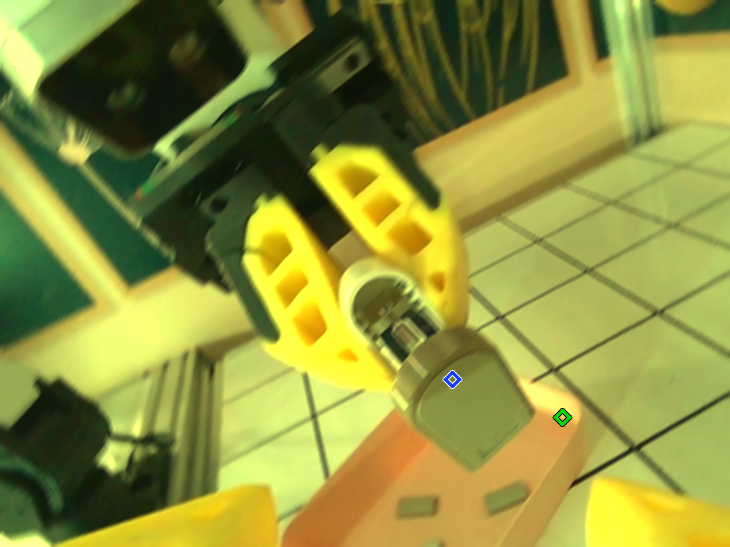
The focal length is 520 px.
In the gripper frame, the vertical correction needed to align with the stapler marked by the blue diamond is 1 cm up.
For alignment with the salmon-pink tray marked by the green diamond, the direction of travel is right.
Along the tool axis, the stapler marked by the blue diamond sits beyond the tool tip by 3 cm.
